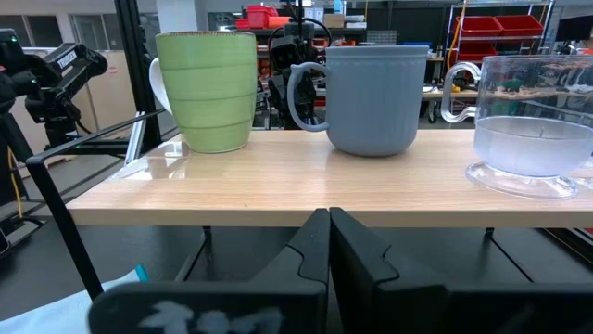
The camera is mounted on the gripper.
Query: I need to know whether the green mug near (206,90) is narrow enough for fingers that open to 5.3 centimeters. Is it?
Result: no
Query: In this wrist-camera shot, is the green mug near (206,90) to the right or the left of the grey-blue mug near (372,98)?
Result: left
